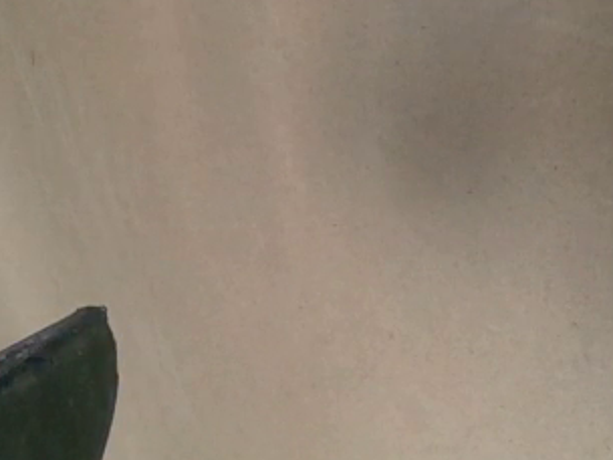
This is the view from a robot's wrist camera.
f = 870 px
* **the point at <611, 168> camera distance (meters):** 0.135
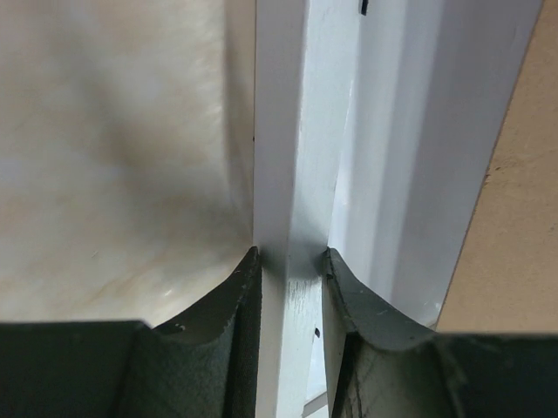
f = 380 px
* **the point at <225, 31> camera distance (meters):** 0.107
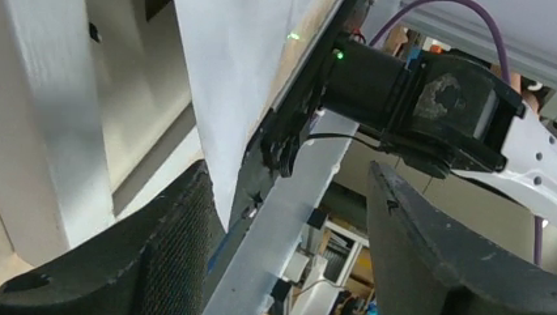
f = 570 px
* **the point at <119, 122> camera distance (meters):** 0.163
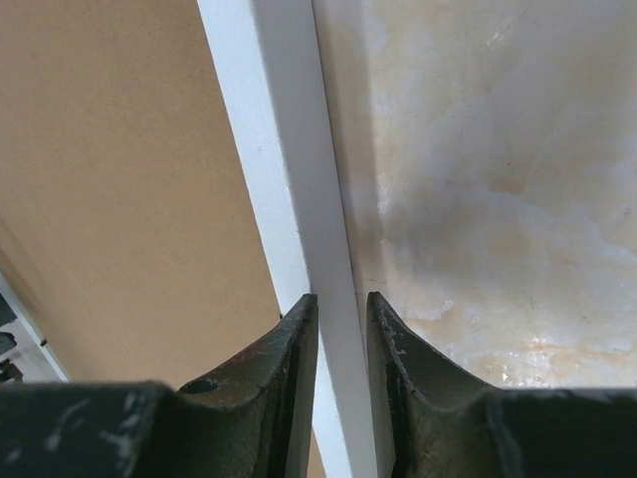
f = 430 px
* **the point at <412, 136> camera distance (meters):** 0.126
